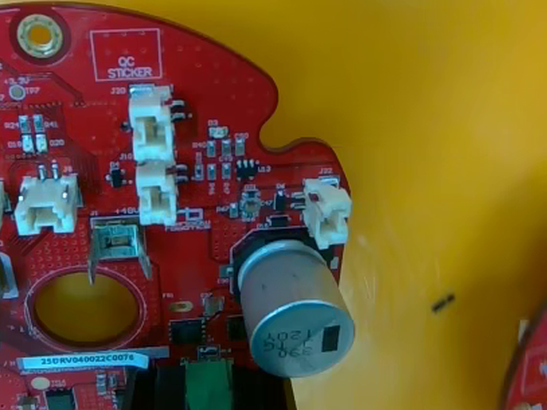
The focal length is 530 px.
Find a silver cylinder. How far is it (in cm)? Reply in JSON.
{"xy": [292, 311], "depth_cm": 7.9}
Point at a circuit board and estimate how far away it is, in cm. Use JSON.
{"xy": [16, 152], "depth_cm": 8.2}
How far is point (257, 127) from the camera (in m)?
0.085
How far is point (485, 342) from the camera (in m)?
0.118
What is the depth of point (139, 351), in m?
0.098
